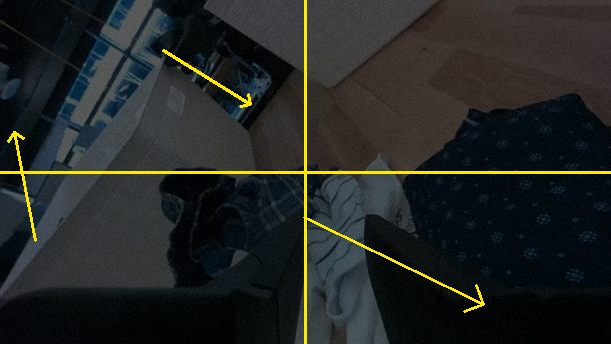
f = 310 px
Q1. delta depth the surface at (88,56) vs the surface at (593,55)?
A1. around 3.410 metres

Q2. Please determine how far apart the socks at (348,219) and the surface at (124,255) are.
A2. around 0.358 metres

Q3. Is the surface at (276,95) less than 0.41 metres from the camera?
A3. nope

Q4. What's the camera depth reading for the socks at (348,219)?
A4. around 0.303 metres

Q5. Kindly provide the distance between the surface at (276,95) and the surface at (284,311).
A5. around 0.699 metres

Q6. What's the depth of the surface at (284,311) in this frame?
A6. around 0.066 metres

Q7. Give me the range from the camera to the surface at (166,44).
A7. around 0.554 metres

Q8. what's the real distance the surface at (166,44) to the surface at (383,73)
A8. around 0.396 metres

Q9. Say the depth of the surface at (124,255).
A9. around 0.457 metres

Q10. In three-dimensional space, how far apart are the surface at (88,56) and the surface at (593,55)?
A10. around 4.606 metres

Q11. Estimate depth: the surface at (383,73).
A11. around 0.410 metres

